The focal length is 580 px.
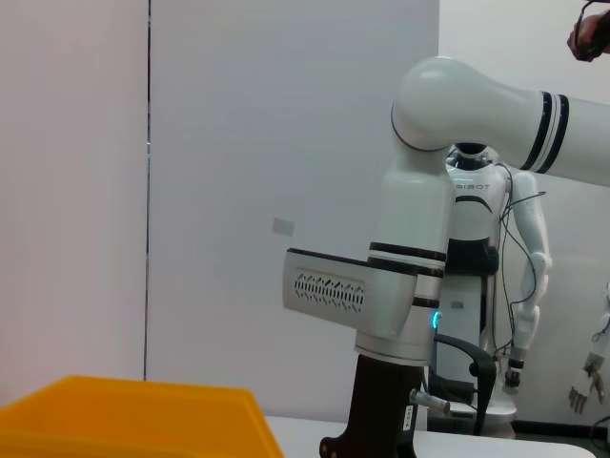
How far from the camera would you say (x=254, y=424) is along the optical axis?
52.5cm

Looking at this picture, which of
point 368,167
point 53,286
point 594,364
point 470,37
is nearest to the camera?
point 53,286

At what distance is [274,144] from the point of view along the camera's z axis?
0.82m

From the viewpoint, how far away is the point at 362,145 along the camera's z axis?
0.80 metres

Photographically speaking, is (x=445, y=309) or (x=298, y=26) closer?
(x=298, y=26)

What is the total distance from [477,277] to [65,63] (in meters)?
2.17

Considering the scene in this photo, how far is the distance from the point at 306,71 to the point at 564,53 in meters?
2.28

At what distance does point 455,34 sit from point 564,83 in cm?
54.2

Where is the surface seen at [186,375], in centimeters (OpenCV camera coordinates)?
(-16.4, 21.0, 85.0)

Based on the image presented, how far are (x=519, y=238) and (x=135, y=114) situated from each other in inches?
87.91

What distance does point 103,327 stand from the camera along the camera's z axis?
75.1cm

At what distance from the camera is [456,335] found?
255.3cm

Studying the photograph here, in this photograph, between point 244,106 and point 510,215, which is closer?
point 244,106

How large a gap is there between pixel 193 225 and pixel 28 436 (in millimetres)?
444

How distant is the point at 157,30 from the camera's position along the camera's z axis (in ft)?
2.71

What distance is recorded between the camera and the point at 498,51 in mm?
2693

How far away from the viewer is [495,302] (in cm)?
269.4

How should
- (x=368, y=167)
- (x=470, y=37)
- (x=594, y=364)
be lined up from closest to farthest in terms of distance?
(x=368, y=167) < (x=594, y=364) < (x=470, y=37)

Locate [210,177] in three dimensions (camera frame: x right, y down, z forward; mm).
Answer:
(-127, -77, 831)

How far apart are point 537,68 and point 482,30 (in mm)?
302

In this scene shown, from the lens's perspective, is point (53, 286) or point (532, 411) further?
point (532, 411)

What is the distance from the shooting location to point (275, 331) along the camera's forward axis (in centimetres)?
82.7

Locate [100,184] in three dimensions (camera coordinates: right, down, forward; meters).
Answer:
(-0.247, -0.059, 0.730)
